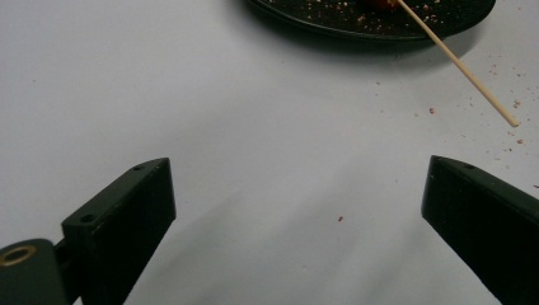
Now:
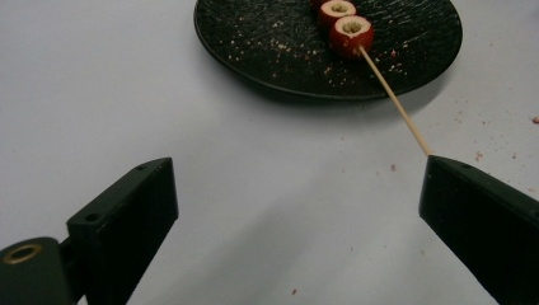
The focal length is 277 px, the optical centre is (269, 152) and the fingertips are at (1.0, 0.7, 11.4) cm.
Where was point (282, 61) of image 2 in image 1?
[314, 8]
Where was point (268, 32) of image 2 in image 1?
out of view
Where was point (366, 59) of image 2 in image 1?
[404, 7]
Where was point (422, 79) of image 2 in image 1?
[461, 26]
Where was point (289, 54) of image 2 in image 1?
[320, 3]
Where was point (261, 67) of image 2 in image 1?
[293, 11]
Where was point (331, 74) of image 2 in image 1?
[365, 21]
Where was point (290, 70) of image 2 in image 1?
[323, 16]
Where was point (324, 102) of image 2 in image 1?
[361, 44]
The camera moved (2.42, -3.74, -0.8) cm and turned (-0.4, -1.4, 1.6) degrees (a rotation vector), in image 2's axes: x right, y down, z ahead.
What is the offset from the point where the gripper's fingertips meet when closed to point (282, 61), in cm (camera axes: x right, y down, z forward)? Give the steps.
Match in image 1: (314, 8)
Lens distortion: small
With the camera's turn undone = (314, 8) rotated by (0.4, 1.4, -1.6) degrees = (317, 4)
Disparity in y = 4 − 61 = -57 px
Pixels from centre = 4 − 152 = -148 px
Depth = (focal length × move down − pixels from centre × move ahead) / disparity = (277 × (-3.74) − (-148) × (-0.8)) / (-57) = (-1035.98 − 118.4) / (-57) = -1154.38 / (-57) = 20.3 cm
Right of the camera = (x − centre x) × depth / focal length = (282 − 269) × 20.3 / 277 = 1.0 cm
Down from the camera = (y − centre y) × depth / focal length = (61 − 152) × 20.3 / 277 = -6.7 cm
Offset = (right, down, depth) − fingertips = (1.0, -6.7, 20.3) − (1.0, 0.7, 11.4) = (0.0, -7.4, 8.9) cm
Between the fingers? no
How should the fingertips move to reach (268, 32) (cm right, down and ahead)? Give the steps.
Match in image 1: out of view, so can't triangulate
Depth ≈ 22.0 cm
Right of the camera = (x − centre x) × depth / focal length = (268 − 269) × 22.0 / 277 = -0.1 cm
Down from the camera = (y − centre y) × depth / focal length = (32 − 152) × 22.0 / 277 = -9.5 cm
Offset = (right, down, depth) − fingertips = (-0.1, -9.5, 22.0) − (1.0, 0.7, 11.4) = (-1.1, -10.2, 10.6) cm
Between the fingers? no
